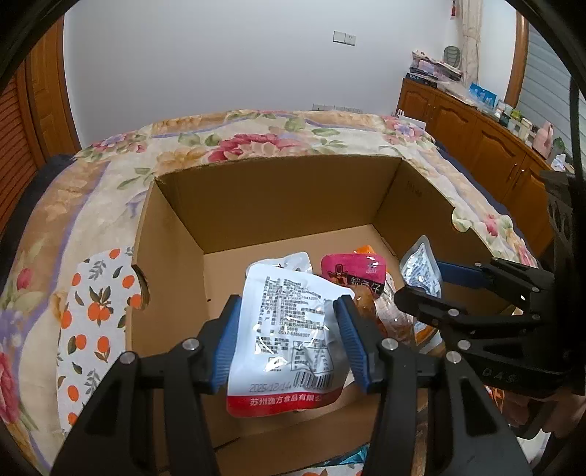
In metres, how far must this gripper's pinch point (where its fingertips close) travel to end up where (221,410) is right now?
0.127

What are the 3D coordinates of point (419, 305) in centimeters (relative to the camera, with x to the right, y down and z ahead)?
(8.4, 4.1, 12.6)

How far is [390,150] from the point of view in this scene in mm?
648

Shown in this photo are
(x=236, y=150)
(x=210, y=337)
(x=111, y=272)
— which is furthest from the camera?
(x=236, y=150)

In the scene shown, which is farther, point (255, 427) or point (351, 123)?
point (351, 123)

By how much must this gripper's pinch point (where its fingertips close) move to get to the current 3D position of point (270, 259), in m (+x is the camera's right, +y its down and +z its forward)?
(-0.025, -0.015, 0.142)

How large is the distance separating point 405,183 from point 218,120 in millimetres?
649

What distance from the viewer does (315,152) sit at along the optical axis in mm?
573

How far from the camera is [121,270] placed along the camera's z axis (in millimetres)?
251

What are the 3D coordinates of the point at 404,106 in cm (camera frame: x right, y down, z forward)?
(95.3, -115.7, 146.5)

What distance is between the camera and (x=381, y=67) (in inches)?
49.36

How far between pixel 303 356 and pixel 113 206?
480 millimetres

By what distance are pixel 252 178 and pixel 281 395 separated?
0.202 metres

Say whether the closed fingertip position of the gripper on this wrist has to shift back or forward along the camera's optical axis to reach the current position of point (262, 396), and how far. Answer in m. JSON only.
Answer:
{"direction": "back", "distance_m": 0.043}

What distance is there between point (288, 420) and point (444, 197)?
291mm

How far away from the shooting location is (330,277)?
244mm

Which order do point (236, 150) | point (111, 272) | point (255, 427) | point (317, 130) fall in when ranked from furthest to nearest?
1. point (317, 130)
2. point (236, 150)
3. point (111, 272)
4. point (255, 427)

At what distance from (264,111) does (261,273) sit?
2.471ft

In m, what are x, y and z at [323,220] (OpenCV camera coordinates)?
(0.046, -0.031, 0.312)

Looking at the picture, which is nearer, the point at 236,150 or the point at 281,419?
the point at 281,419

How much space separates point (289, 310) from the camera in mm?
113

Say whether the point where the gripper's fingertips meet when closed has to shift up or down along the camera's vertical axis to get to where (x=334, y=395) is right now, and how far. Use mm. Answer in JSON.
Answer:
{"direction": "down", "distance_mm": 50}

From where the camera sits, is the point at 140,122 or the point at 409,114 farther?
the point at 409,114

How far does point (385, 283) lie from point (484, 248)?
0.129 metres

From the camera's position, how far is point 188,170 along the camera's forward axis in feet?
0.646

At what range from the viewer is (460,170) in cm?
67.2

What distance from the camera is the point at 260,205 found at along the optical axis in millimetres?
258
